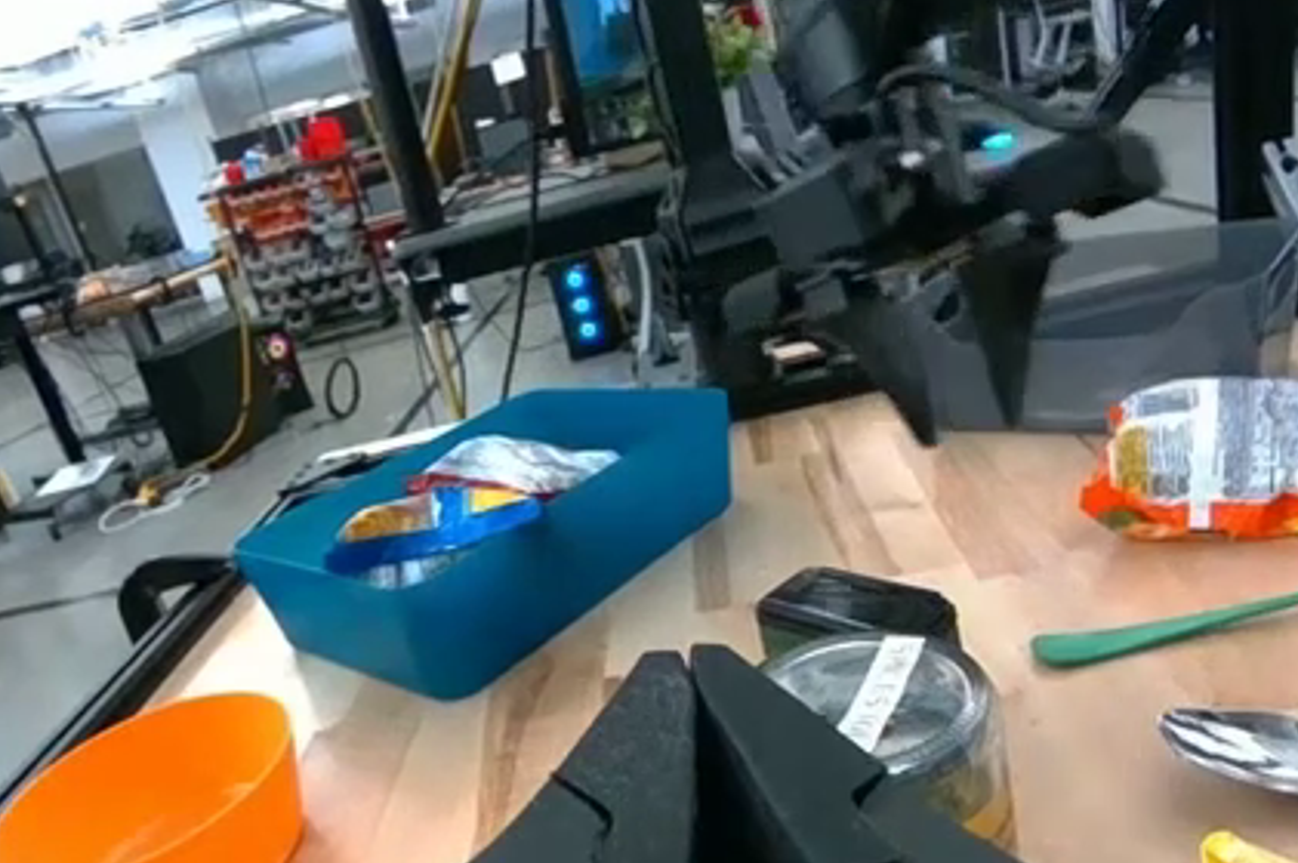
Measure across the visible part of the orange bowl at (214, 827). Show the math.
True span ≈ 11.8 cm
Opposite edges: (11, 807), (298, 793)
Span in pixels = √((298 - 11)² + (807 - 793)²) = 287 px
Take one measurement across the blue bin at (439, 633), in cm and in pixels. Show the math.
True span ≈ 27.5 cm
Opposite edges: (294, 644), (727, 428)
Span in pixels = √((727 - 294)² + (644 - 428)²) = 484 px
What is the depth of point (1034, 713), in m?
0.362
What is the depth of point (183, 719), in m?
0.439
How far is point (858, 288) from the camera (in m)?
0.451
